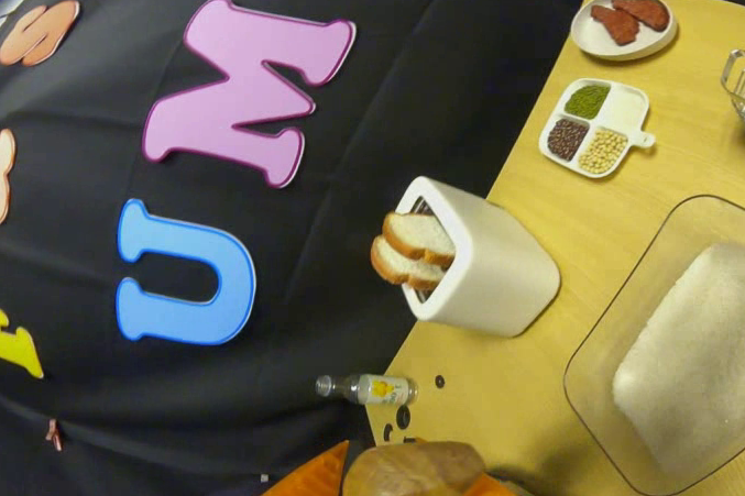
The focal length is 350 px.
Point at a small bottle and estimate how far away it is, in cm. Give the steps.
Position in the image: (369, 389)
Edge pixels: (316, 387), (416, 390)
Size in the image = sqrt((416 - 316)^2 + (390 - 387)^2) = 100 px
Real size: about 18.6 cm
Depth = focal length * real size / size in the image = 350 * 18.6 / 100 = 65.1 cm
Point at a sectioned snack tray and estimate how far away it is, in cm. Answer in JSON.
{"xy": [623, 111], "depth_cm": 31.0}
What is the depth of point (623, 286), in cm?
31.5
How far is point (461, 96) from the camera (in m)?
0.542
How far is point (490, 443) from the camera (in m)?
0.435
